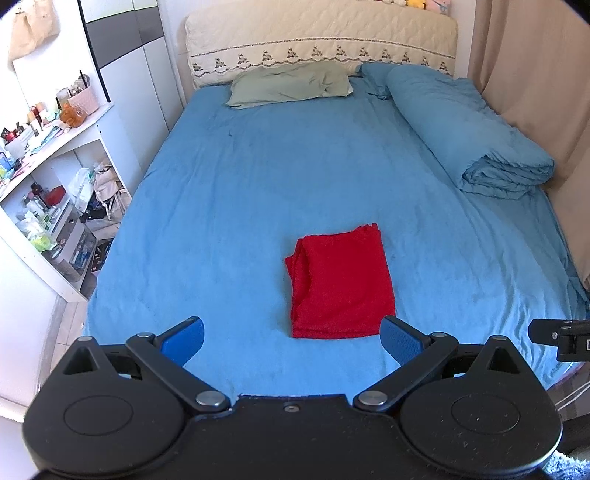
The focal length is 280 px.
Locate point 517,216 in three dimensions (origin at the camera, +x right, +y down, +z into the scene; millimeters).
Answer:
(750, -113, 683)

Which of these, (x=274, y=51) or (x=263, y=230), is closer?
(x=263, y=230)

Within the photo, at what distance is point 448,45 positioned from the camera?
1.186 metres

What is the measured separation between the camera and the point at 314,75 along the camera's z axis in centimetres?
119.9

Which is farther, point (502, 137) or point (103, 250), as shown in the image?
point (103, 250)

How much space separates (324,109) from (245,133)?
1.295ft

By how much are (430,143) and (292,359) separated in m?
0.871

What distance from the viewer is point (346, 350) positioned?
1.615ft

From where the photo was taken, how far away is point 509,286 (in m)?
0.533

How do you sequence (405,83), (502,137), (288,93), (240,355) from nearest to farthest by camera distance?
1. (240,355)
2. (502,137)
3. (405,83)
4. (288,93)

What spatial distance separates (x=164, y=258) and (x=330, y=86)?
1134 millimetres

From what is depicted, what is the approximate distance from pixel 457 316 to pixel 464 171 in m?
0.464

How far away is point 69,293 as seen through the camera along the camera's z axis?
36.48 inches

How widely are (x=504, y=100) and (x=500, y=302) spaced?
1.047m

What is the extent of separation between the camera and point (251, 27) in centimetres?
119.0

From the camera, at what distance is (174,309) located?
1.842 ft

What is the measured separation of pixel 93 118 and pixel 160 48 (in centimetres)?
87.1

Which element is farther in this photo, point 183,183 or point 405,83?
point 405,83

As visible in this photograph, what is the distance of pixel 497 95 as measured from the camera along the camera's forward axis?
891mm

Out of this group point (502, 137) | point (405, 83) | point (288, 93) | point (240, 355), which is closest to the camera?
point (240, 355)

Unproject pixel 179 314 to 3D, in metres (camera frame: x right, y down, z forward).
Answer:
(-0.253, 0.142, 0.555)

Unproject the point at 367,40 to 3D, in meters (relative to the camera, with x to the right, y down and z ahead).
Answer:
(0.450, -1.284, 1.250)

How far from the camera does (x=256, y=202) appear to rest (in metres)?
0.763
